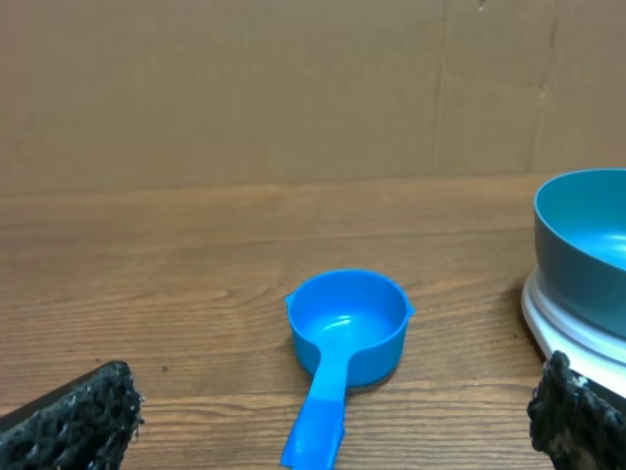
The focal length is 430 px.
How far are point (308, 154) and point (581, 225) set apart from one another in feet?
1.200

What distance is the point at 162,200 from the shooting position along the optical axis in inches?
23.58

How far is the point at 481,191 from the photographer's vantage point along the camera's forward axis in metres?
0.557

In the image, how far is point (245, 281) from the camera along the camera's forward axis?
0.417 metres

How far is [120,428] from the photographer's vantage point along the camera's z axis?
0.306 ft

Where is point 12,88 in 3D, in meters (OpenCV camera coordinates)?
(-0.389, -0.191, 0.577)

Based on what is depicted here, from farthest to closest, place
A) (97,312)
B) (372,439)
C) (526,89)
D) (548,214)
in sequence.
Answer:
(526,89) → (97,312) → (548,214) → (372,439)

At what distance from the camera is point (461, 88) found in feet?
1.820

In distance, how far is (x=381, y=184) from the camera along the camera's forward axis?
23.47 inches

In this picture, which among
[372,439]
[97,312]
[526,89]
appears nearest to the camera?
[372,439]

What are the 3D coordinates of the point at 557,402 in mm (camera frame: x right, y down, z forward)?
(53, 37, 88)

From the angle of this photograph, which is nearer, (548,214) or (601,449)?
(601,449)

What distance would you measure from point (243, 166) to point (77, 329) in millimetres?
318

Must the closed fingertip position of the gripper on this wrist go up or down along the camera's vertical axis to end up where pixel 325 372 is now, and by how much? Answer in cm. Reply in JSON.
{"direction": "down", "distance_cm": 4.9}

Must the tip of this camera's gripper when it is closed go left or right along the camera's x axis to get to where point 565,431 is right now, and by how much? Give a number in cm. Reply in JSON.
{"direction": "right", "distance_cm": 4.6}

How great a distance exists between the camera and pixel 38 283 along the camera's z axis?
0.439 meters

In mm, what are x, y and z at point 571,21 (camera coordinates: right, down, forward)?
(329, -271, 511)

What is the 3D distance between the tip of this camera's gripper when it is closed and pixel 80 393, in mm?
51

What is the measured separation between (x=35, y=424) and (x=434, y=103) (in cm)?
57.7

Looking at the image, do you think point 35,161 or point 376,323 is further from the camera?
point 35,161

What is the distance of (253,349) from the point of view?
33.8 centimetres

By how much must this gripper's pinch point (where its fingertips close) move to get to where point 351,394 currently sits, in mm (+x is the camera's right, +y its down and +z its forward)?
(21, 77, 197)

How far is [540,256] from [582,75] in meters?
0.386

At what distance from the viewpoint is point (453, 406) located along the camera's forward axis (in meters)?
0.276

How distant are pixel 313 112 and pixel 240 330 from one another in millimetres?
335

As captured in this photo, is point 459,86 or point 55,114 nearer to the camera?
point 459,86

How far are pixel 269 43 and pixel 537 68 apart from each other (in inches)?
13.91
